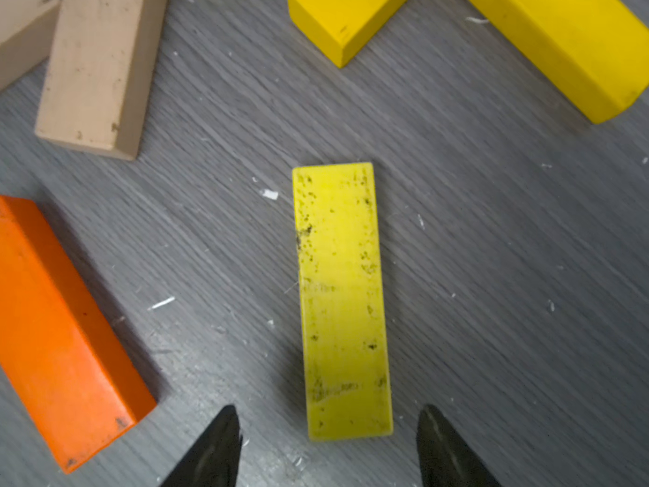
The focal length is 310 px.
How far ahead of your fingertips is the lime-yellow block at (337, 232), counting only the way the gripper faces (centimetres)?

4cm

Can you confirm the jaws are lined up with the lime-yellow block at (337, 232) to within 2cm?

nope

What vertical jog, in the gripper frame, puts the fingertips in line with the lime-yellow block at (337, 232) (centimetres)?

4cm up

